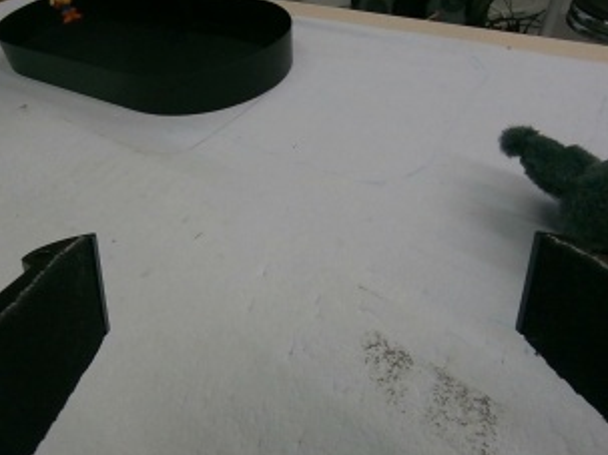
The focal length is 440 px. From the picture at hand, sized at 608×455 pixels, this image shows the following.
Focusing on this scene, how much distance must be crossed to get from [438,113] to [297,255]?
0.15m

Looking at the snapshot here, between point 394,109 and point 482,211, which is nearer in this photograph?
point 482,211

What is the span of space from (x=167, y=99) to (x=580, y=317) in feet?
0.91

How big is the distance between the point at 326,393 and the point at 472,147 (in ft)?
0.56

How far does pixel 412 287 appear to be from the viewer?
7.43 inches

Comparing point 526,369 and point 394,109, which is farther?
point 394,109

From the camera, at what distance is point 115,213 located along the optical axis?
0.752 feet

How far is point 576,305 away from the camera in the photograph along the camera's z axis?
7.6cm

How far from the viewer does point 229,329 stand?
0.17 metres

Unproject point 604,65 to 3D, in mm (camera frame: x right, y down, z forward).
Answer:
(209, -113, 324)

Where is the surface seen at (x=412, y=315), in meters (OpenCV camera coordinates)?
(0.043, 0.035, 0.178)

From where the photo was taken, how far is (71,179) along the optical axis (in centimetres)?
25.2

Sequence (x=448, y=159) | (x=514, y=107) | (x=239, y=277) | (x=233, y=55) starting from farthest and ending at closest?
(x=233, y=55)
(x=514, y=107)
(x=448, y=159)
(x=239, y=277)

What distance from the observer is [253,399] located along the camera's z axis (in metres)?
0.15

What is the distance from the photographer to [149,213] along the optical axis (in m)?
0.23

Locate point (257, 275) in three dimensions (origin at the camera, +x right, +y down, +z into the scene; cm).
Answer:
(-2.1, 2.2, 19.5)

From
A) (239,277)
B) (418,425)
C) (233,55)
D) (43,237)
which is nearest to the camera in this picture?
(418,425)

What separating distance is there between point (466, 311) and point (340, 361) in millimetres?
56

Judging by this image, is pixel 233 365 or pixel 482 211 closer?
pixel 233 365

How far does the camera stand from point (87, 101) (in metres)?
0.32

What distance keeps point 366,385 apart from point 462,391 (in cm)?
3.3

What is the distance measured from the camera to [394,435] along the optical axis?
0.477 ft

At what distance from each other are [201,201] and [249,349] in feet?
0.31
